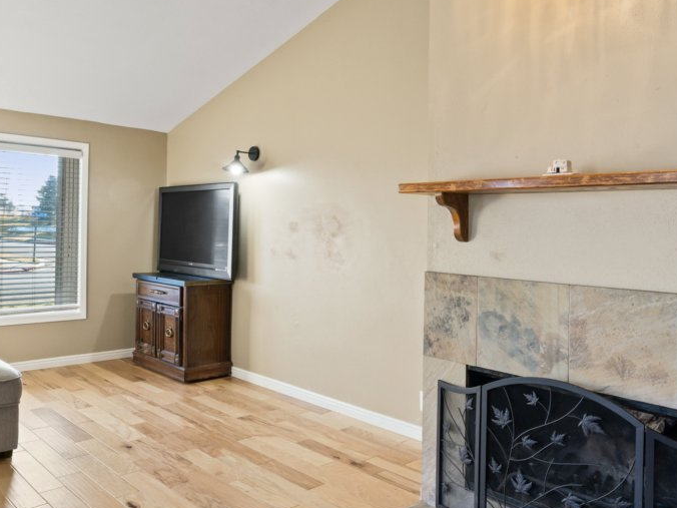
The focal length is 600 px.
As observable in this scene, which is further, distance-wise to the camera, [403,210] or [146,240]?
[146,240]

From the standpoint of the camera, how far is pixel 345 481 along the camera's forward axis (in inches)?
117

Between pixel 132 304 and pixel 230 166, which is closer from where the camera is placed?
pixel 230 166

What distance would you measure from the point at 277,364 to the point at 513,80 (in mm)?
2814

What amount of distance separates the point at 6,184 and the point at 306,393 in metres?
2.93

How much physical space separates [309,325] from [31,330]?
2.41 meters

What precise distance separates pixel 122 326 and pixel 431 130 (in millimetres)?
3815

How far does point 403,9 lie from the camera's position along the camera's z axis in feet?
11.5

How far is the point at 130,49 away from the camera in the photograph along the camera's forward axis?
404 cm

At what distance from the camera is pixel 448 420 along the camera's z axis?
2619 mm

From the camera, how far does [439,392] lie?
2640 millimetres

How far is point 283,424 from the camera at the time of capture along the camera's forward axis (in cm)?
376

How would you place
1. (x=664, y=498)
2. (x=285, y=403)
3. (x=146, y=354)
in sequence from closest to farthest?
(x=664, y=498), (x=285, y=403), (x=146, y=354)

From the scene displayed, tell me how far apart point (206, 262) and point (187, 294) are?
1.25 ft

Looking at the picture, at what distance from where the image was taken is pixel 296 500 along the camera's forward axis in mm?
2743

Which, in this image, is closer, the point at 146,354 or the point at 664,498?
the point at 664,498

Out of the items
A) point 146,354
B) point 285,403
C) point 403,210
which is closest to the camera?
point 403,210

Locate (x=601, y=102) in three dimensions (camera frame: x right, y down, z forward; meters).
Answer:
(0.93, -0.54, 2.17)

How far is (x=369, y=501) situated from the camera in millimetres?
2757

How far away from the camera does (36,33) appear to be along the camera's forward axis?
3667mm

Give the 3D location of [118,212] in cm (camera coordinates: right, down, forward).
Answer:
(-199, -37, 530)

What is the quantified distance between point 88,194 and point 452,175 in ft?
12.0

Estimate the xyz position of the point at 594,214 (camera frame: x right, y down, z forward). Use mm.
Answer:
(906, -144, 2195)
